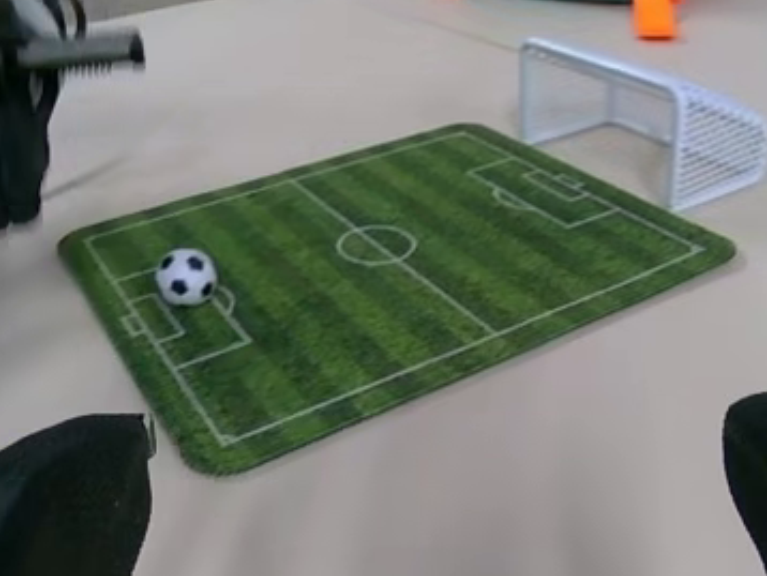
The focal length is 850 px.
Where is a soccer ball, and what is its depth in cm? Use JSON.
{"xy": [185, 270], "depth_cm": 32.8}
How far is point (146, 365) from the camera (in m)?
0.30
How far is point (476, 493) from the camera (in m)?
0.24
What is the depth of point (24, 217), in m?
0.30
